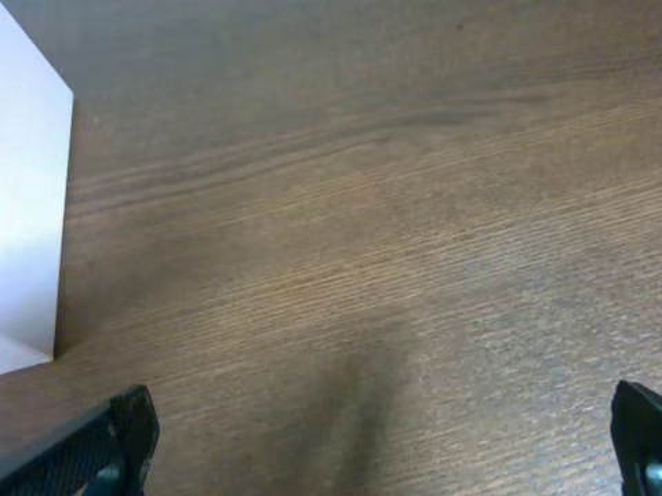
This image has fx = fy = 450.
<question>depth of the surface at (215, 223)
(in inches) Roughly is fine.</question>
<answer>The camera is 9 in from the surface at (215, 223).</answer>
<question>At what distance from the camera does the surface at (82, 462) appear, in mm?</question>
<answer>Depth: 78 mm.</answer>
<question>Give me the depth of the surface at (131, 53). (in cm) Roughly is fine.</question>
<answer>The surface at (131, 53) sits about 33 cm away.</answer>
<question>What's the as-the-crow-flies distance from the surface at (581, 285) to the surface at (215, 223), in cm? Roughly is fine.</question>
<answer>About 18 cm, straight-line.</answer>
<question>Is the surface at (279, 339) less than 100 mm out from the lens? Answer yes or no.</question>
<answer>No.</answer>
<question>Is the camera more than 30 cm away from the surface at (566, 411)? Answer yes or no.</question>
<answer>No.</answer>
